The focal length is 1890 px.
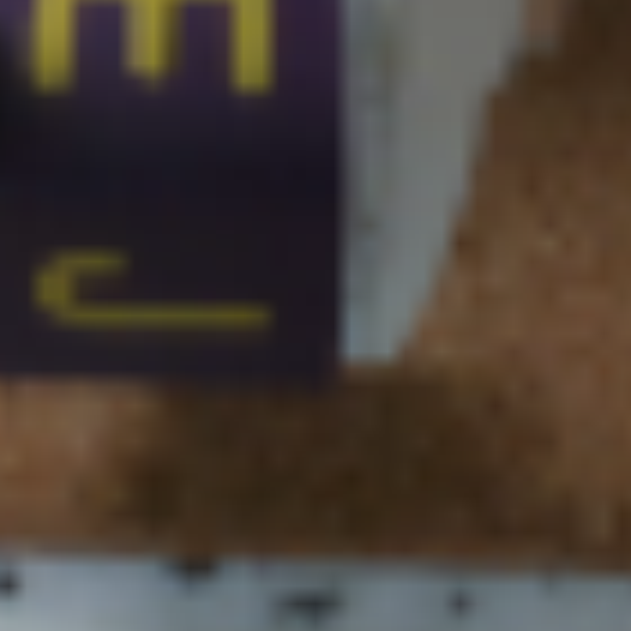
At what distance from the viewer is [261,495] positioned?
208 millimetres

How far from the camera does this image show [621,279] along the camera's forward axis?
0.24m

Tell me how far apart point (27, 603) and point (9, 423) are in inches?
0.88

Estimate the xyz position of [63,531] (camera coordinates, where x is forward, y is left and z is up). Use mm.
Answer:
(204, 27, -23)

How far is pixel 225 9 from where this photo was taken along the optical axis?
7.02 inches

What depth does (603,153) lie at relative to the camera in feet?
0.88

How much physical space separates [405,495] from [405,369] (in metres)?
0.02

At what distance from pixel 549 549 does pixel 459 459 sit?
0.055 feet

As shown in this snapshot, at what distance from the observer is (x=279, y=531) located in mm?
204

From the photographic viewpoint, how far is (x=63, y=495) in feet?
0.68

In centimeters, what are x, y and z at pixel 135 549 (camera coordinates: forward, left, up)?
(20.3, 1.9, -2.5)

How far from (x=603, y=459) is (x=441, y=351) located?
0.03 metres

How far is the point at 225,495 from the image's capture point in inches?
8.20

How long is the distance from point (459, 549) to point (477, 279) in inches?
2.01

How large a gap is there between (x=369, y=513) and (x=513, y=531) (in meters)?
0.01

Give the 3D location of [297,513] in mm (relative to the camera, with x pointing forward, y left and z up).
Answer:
(206, 2, -21)

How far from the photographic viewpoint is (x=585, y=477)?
0.692ft

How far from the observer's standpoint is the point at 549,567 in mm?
201
